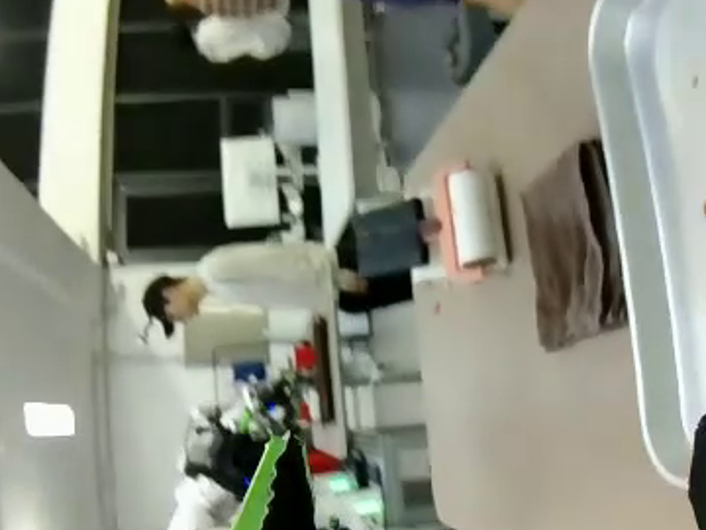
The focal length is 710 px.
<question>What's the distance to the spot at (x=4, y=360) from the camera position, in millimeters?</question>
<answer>3510 mm.</answer>
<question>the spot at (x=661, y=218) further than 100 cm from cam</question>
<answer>No.</answer>
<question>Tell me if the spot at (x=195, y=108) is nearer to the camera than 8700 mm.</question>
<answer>Yes.</answer>
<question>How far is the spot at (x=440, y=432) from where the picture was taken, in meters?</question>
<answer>1.109 m.</answer>
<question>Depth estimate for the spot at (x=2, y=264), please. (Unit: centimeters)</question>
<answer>359.2 cm.</answer>
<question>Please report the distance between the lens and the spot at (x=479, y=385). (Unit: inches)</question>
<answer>35.7 in.</answer>
